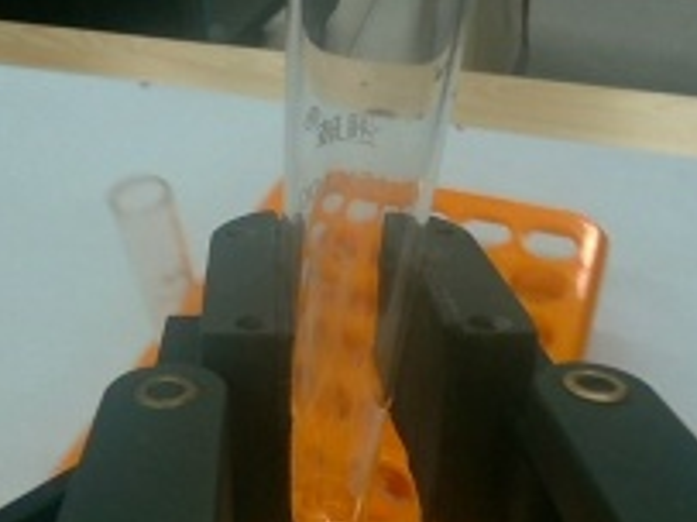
Q1. Give me the depth of pixel x=581, y=163.
Options: 38 cm | 120 cm | 211 cm | 68 cm
A1. 38 cm

Q2. I'd like to know the distance between the orange rack at x=516, y=252 and pixel x=303, y=259.
Options: 29 cm | 43 cm | 19 cm
A2. 19 cm

Q3. what is distance of the orange rack at x=516, y=252 to the camera
Options: 55 cm | 117 cm | 26 cm | 247 cm
A3. 26 cm

Q4. Can you tell how far pixel x=303, y=259 is from the camera?
Options: 2 cm | 17 cm | 8 cm | 4 cm
A4. 8 cm

Q5. Estimate the distance that separates pixel x=660, y=417 and pixel x=42, y=424.
Options: 145 cm | 80 cm | 25 cm | 45 cm
A5. 25 cm

Q6. Compare pixel x=42, y=424 with pixel x=341, y=128: which one is closer to the camera?
Options: pixel x=341, y=128 | pixel x=42, y=424
A6. pixel x=341, y=128

Q7. I want to know how far pixel x=660, y=417 is from the camera.
Options: 7 cm | 12 cm
A7. 7 cm

Q8. how far away is pixel x=499, y=448 from the camera in this shot
Options: 30 cm | 58 cm | 8 cm | 16 cm
A8. 8 cm

